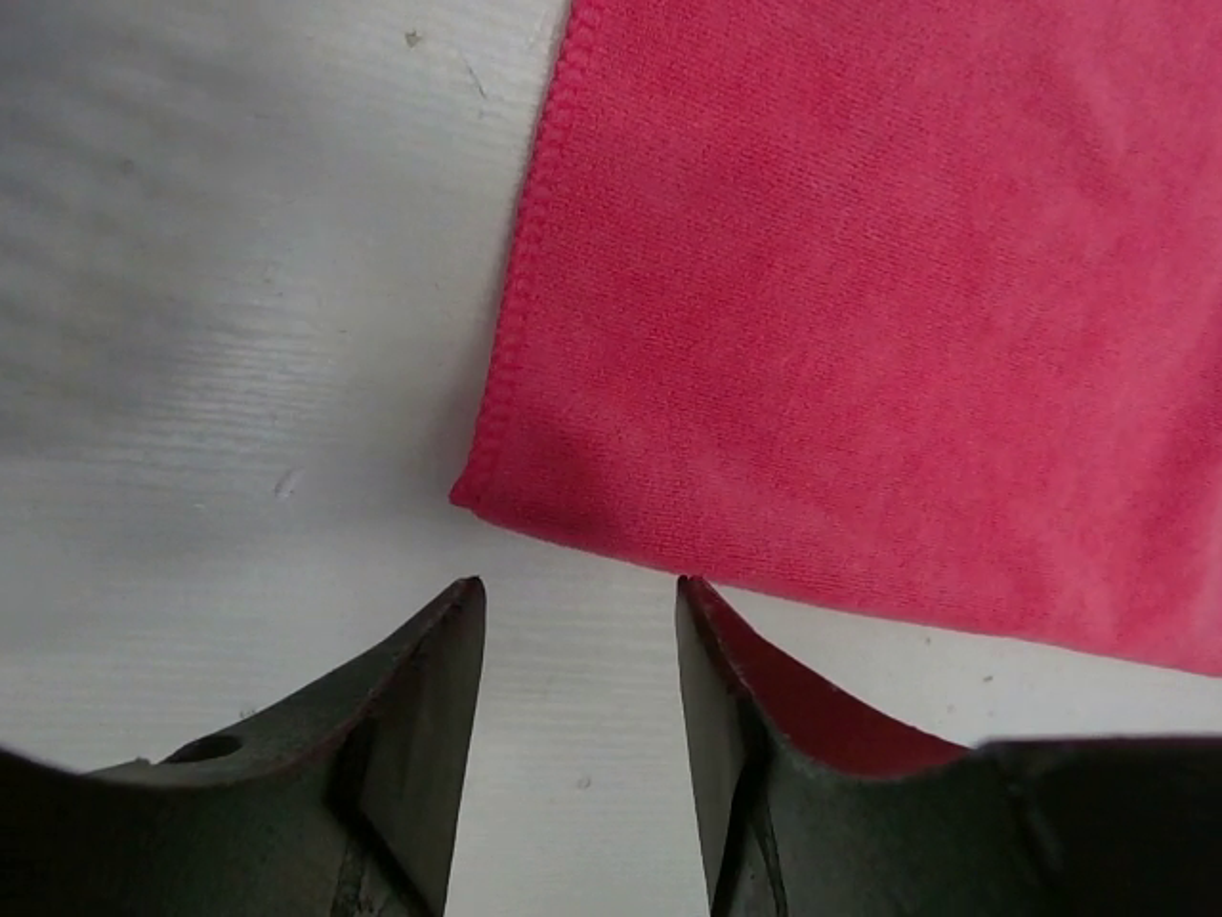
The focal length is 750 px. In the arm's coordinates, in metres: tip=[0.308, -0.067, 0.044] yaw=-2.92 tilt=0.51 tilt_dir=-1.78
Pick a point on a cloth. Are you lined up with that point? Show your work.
Cloth: at (860, 333)
Where the gripper would land: (556, 518)
Offset right in the picture ≈ 0.075 m
Offset up in the picture ≈ 0.041 m
Picture right, in the arm's axes = (cos(yaw), sin(yaw)) = (cos(-2.92), sin(-2.92)) = (-0.976, -0.220)
Picture up, in the arm's axes = (-sin(yaw), cos(yaw)) = (0.220, -0.976)
Move = offset right × picture right + offset up × picture up = 0.075 × (-0.976, -0.220) + 0.041 × (0.220, -0.976) = (-0.064, -0.057) m
Goal = tip + move = (0.308, -0.067) + (-0.064, -0.057) = (0.244, -0.124) m
Length of the move = √((-0.064)² + (-0.057)²) = 0.086 m
Lined up (within 0.02 m)? 0.086 ≥ 0.02, so no
